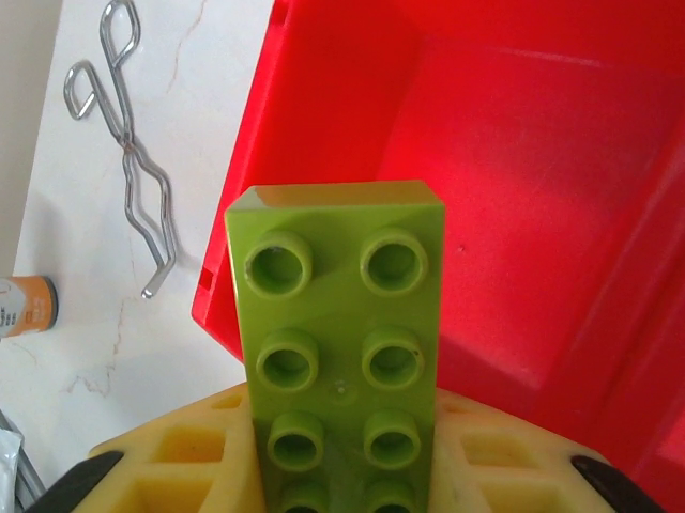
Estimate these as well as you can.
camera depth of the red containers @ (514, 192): 6.4 inches
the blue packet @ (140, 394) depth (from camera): not in the image
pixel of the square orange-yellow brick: can't see any square orange-yellow brick
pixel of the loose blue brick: no loose blue brick in view
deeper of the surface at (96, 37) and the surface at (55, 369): the surface at (55, 369)
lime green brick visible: yes
